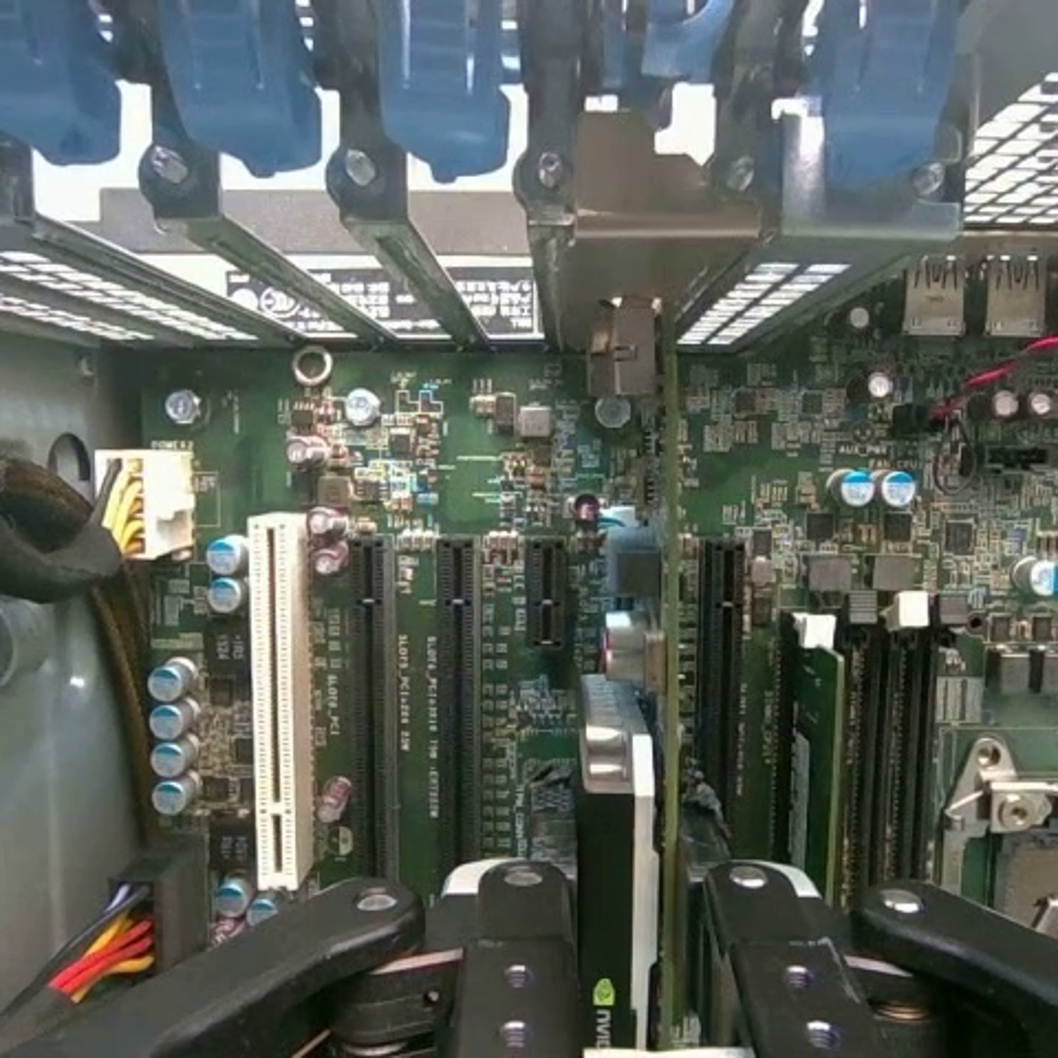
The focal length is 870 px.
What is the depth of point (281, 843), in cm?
19.9
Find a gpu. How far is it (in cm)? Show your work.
Position in the image: (618, 816)
Edge pixels: (578, 859), (657, 859)
Apparent span = 657 − 578 = 79 px
Physical span ≈ 1.1 cm
Depth = focal length × physical span / apparent span = 870 × 1.1 / 79 = 12.1 cm
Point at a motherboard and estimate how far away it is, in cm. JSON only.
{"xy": [468, 444], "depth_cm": 20.4}
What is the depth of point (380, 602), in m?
0.202
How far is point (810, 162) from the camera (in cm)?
9.2
